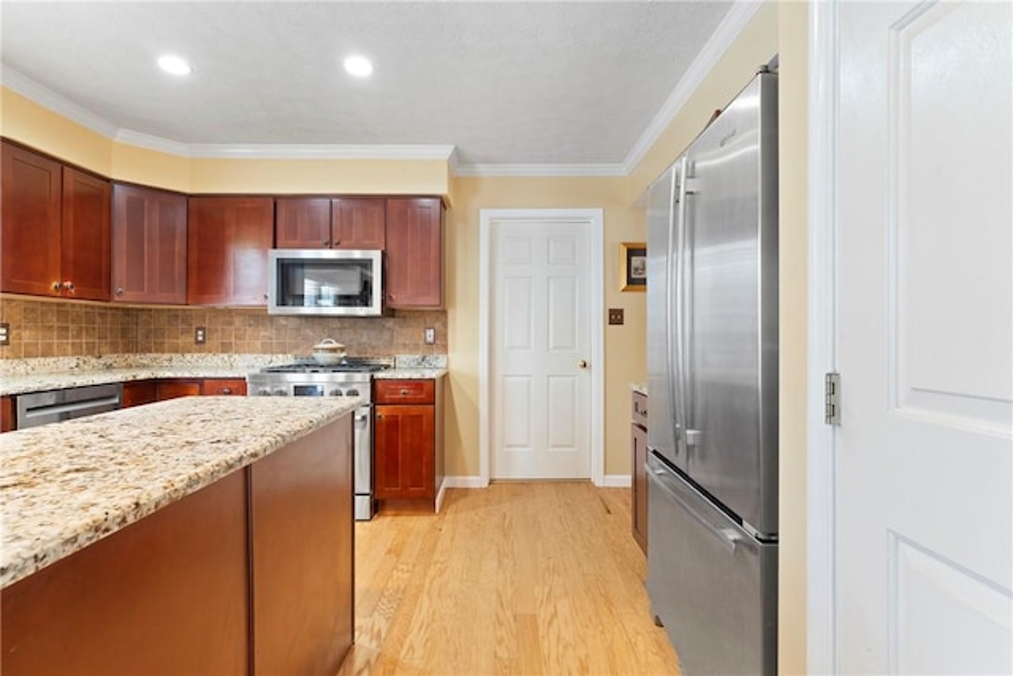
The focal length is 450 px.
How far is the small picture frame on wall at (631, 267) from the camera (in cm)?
346.3
